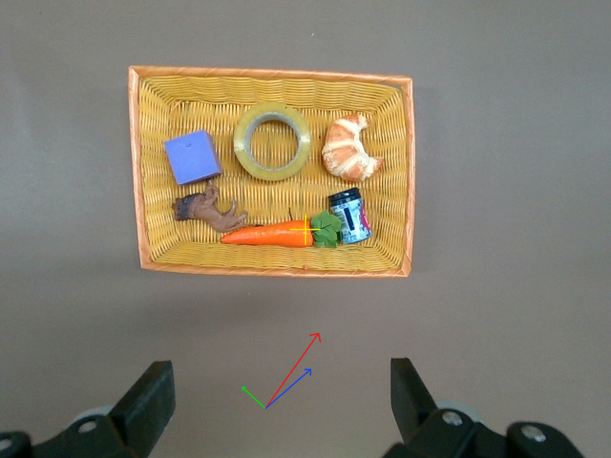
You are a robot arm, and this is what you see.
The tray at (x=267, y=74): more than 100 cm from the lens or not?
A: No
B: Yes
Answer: A
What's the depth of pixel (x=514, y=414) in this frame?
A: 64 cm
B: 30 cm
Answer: A
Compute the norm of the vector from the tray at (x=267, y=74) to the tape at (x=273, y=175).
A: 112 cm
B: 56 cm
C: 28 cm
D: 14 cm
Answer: D
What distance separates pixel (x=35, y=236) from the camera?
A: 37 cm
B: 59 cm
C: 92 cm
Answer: B
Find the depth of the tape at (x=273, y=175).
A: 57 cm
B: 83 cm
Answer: A
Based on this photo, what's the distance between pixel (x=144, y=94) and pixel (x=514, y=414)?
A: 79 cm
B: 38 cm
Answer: A
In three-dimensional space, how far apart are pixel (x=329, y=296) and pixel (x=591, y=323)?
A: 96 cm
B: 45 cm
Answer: B
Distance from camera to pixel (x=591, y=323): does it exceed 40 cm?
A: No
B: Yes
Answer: B
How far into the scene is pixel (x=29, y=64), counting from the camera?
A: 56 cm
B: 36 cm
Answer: A
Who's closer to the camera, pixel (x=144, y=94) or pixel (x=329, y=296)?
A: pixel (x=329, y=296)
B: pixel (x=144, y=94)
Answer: B
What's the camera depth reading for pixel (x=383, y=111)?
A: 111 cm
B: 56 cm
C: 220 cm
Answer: B
